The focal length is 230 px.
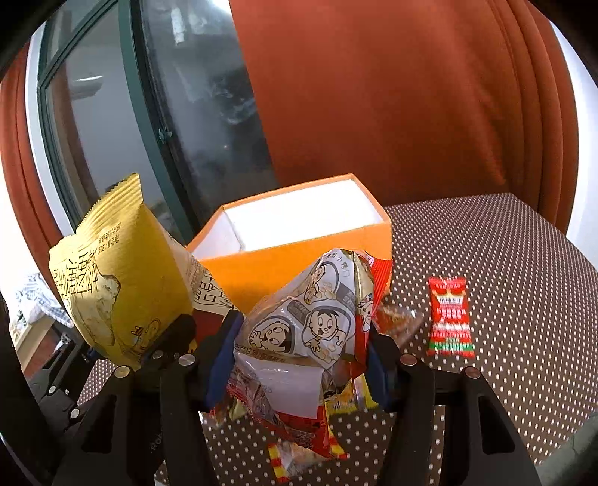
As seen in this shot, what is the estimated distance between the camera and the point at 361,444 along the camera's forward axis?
160mm

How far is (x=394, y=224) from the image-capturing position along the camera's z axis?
470mm

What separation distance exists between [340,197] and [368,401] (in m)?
0.377

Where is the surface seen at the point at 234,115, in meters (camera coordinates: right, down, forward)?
(-0.197, -0.434, 0.598)

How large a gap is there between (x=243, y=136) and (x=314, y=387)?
0.724 m

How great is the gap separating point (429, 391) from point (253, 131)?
29.02 inches

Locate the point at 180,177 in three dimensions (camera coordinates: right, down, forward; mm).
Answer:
(-419, -278, 710)

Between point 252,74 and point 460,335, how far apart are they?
0.577m

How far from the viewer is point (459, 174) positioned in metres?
0.445

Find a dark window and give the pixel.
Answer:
(150, 112)

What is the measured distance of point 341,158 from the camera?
474mm

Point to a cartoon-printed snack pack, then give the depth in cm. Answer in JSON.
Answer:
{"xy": [310, 322], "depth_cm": 9.3}

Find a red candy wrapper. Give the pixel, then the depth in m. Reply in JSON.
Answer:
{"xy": [450, 318], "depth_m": 0.242}

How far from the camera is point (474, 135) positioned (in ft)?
1.221

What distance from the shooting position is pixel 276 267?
0.901ft

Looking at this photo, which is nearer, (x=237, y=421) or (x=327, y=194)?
(x=237, y=421)

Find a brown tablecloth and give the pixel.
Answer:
(505,262)

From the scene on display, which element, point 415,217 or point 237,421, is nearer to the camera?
point 237,421

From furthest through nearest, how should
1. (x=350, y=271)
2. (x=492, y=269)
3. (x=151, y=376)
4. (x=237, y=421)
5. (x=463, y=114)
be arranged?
(x=463, y=114)
(x=492, y=269)
(x=237, y=421)
(x=350, y=271)
(x=151, y=376)

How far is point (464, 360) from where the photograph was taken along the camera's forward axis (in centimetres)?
19.3

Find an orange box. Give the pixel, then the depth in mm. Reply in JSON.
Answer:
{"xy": [299, 262], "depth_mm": 268}

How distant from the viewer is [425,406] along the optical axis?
49 mm
